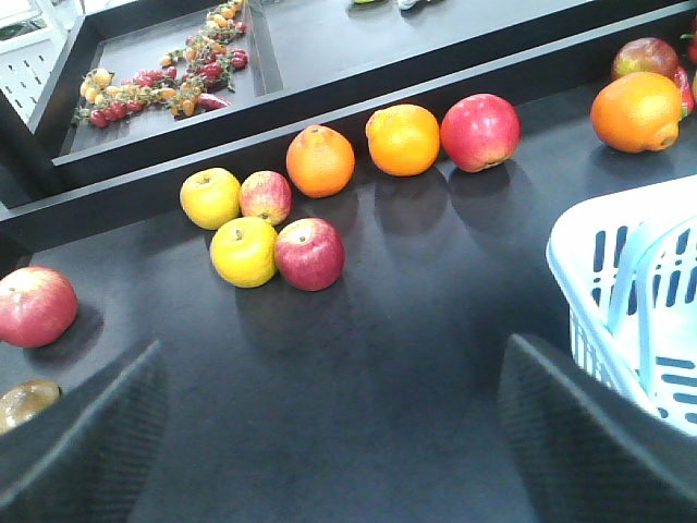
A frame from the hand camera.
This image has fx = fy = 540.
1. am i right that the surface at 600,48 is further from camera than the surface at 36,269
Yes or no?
yes
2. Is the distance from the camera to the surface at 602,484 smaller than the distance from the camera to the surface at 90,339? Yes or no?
yes
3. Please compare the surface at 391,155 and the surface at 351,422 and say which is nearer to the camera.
the surface at 351,422
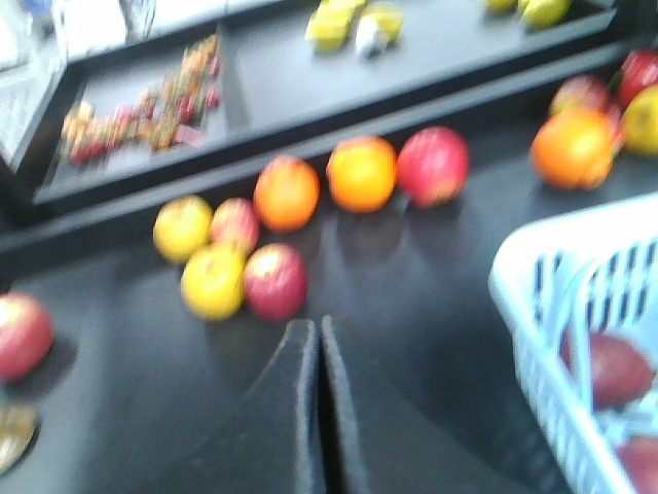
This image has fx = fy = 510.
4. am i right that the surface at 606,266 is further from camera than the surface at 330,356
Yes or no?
yes
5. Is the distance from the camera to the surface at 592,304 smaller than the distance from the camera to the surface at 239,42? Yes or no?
yes
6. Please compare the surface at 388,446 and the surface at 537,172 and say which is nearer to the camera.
the surface at 388,446
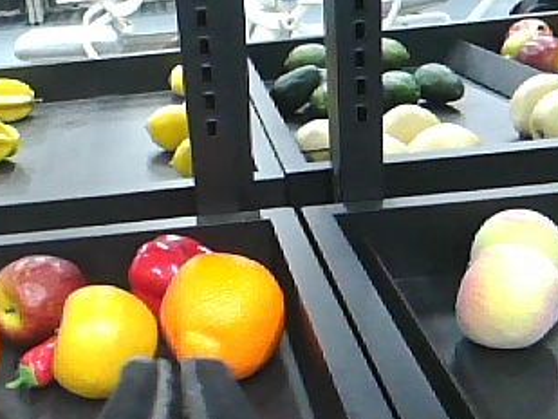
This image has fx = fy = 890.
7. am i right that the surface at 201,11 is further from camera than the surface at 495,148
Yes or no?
no
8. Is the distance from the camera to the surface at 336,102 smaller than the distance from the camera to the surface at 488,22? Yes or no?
yes
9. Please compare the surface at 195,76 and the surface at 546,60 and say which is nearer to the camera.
the surface at 195,76
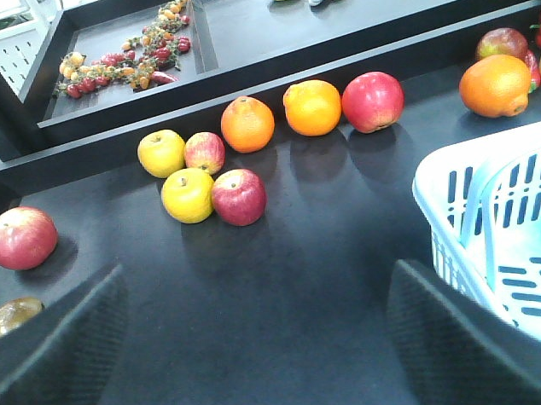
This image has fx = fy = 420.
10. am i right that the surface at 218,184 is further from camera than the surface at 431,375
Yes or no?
yes
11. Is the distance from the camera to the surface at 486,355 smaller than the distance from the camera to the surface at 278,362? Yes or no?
yes
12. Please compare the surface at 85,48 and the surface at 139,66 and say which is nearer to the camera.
the surface at 139,66
